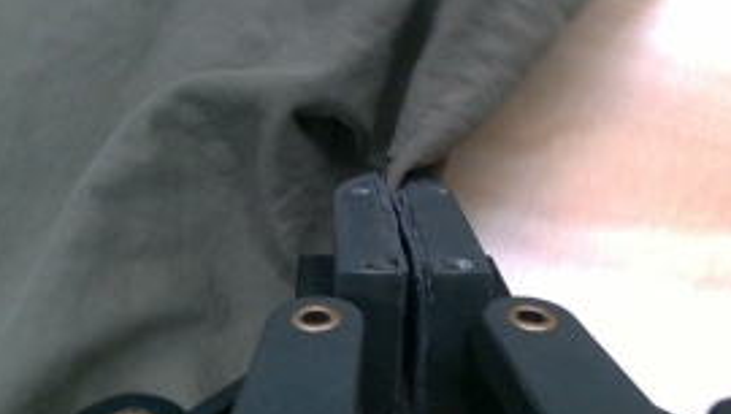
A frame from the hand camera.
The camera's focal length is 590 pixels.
- Quick one: depth of the spot at <575, 299>? Answer in meters. Tell me briefly.
- Roughly 0.126 meters.
- Looking at this photo, what's the depth of the spot at <188, 63>? Answer in meters. Answer in a sentence.
- I'd estimate 0.146 meters.
- What's the camera depth reading for the spot at <656, 244>? Answer in meters. Tell me briefly.
- Maybe 0.129 meters.
- distance camera the spot at <540, 150>
Answer in meters. Tell me briefly.
- Roughly 0.142 meters.
- Calculate the distance from the spot at <667, 190> to the spot at <540, 150>. Answer in meters. Answer in a sentence.
- I get 0.029 meters.
